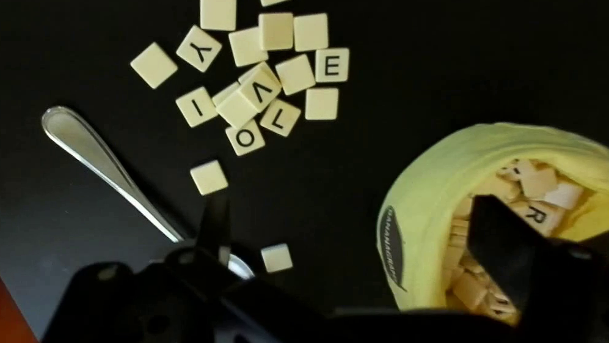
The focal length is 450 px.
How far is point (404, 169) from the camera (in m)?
0.29
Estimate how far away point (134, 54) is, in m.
0.25
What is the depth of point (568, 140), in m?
0.23
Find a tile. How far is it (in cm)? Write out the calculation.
Position in the image: (152, 63)
Edge pixels: (142, 52), (165, 79)
Apparent size = √((165 - 142)² + (79 - 52)²) = 35 px
True size ≈ 1.9 cm
Distance from the camera = focal length · true size / apparent size = 450 · 1.9 / 35 = 24.4 cm
